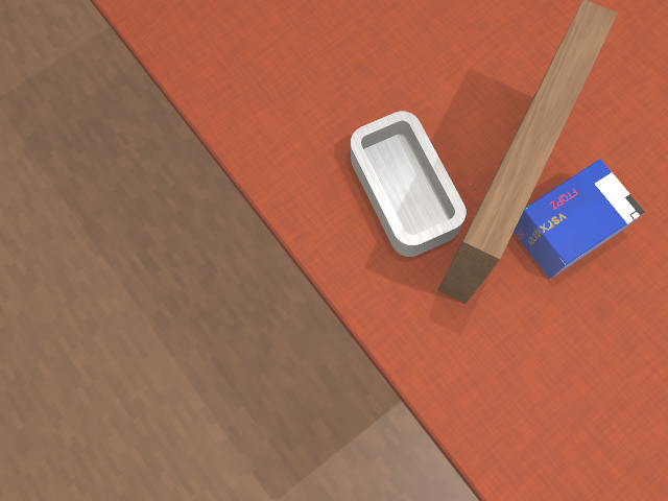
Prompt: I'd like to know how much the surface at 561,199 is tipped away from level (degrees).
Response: roughly 0 deg

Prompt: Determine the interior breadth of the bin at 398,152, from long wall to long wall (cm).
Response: roughly 4 centimetres

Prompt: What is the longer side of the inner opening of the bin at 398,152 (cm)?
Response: roughly 9 centimetres

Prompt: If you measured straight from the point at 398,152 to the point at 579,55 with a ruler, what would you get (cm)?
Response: roughly 16 centimetres

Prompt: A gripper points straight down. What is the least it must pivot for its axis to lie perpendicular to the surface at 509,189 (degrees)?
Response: roughly 0 deg

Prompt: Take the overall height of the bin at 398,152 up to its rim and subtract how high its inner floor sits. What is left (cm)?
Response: roughly 2 centimetres

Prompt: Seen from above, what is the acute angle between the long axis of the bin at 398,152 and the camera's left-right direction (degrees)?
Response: roughly 66 deg

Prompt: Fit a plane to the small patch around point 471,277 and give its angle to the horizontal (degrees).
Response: roughly 90 deg

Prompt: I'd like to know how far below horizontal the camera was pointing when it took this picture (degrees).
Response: roughly 74 deg

